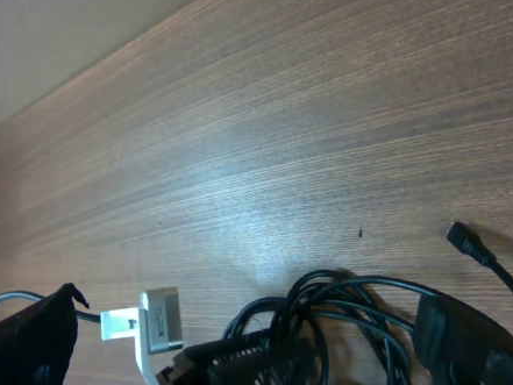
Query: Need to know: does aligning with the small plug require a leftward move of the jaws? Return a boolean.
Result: false
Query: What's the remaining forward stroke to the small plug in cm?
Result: 14.6 centimeters
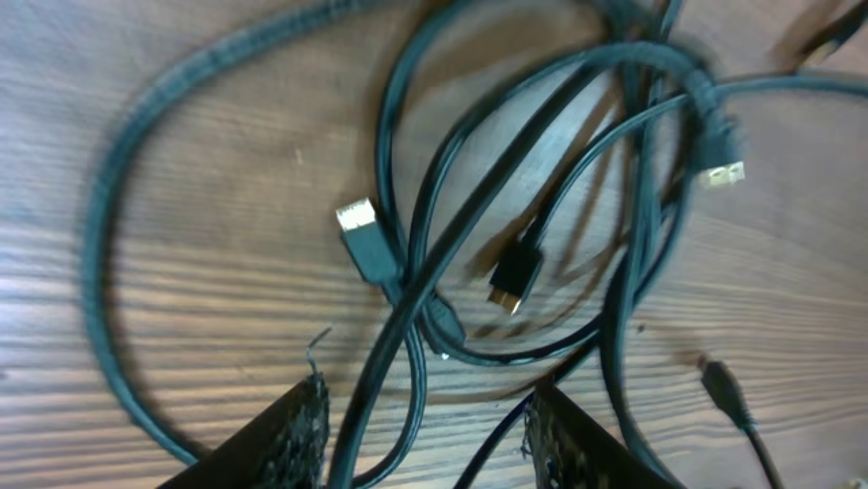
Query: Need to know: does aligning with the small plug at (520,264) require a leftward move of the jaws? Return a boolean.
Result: false
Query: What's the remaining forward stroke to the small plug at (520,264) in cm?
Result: 7.7 centimeters
